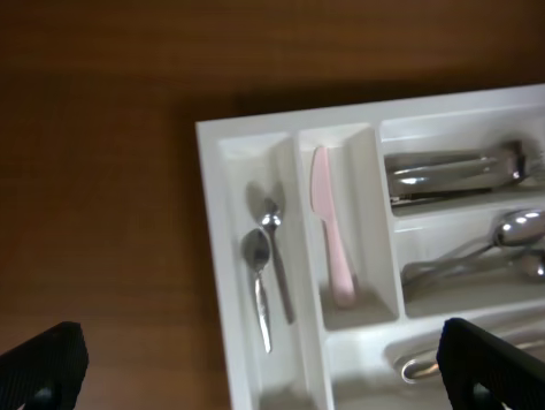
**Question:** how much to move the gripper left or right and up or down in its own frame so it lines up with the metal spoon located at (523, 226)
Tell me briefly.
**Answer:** It's 27.8 cm right and 12.1 cm down.

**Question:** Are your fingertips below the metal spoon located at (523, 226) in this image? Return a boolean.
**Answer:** True.

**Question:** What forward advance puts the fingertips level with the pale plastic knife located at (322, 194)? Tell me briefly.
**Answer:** That'd be 30.4 cm.

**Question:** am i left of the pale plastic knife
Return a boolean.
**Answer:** True

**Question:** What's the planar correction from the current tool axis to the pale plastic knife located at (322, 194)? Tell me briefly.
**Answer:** You'd move 6.2 cm right and 9.4 cm down.

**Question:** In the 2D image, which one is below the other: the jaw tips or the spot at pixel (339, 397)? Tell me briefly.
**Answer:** The spot at pixel (339, 397) appears below the jaw tips in the 2D image.

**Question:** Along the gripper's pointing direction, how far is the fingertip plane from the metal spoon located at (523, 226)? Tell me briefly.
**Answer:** Around 27.9 cm forward.

